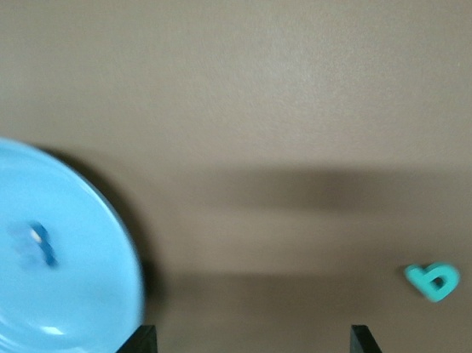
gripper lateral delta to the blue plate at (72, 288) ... 14.8 centimeters left
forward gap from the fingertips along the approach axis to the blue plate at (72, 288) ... 9.1 centimeters
